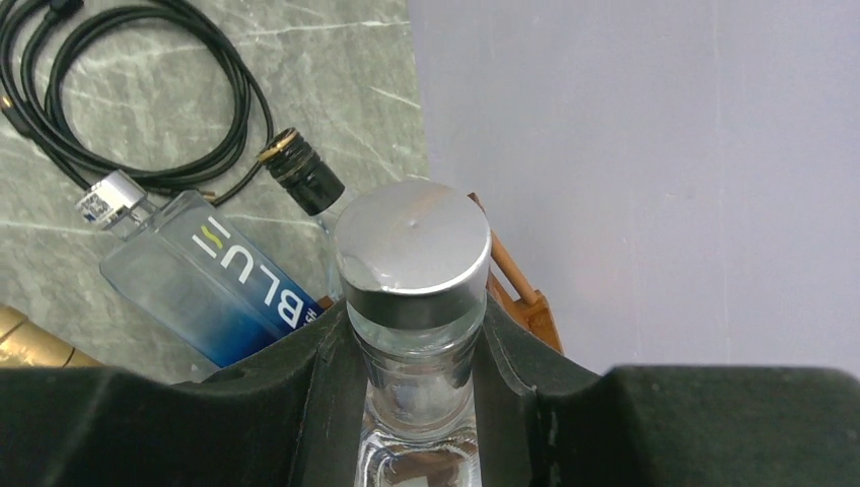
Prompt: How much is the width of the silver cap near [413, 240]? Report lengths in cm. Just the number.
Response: 3.3

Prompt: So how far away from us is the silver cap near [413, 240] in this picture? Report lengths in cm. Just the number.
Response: 9.6

